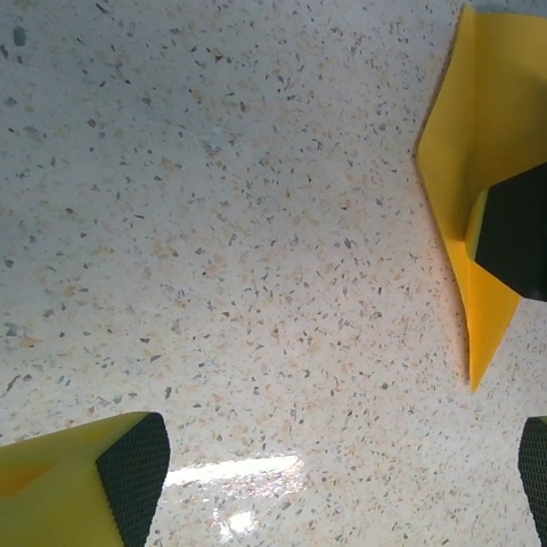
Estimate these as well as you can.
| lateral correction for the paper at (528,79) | right |
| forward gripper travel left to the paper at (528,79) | 0.18 metres |
